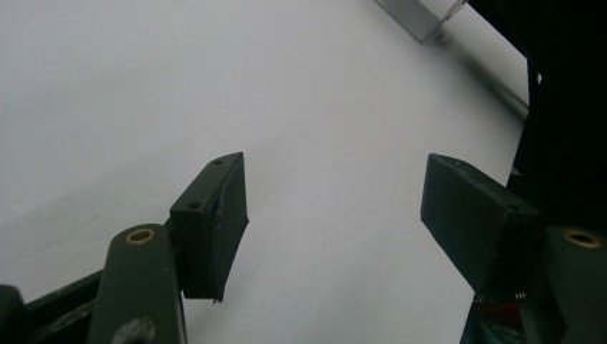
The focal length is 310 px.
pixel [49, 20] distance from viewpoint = 16.8 centimeters
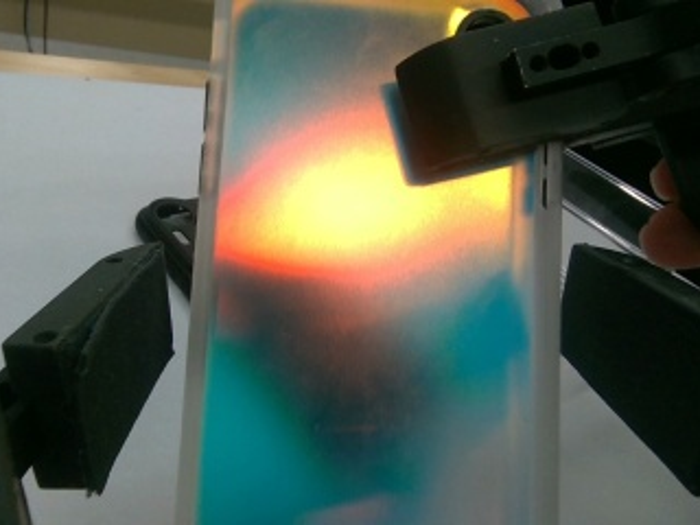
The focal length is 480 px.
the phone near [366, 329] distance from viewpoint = 9.1 centimeters
